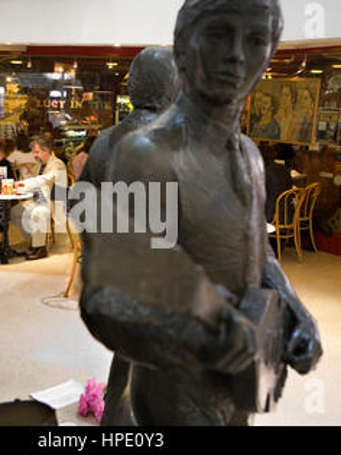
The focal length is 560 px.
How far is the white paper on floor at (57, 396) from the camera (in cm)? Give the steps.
Opposite edges: (38, 400), (84, 384)
Physical size ≈ 28.8 cm
Size in pixels = sqrt((84 - 38)^2 + (400 - 384)^2) = 49 px
Distance = focal length * physical size / size in pixels = 560 * 28.8 / 49 = 329.1 cm
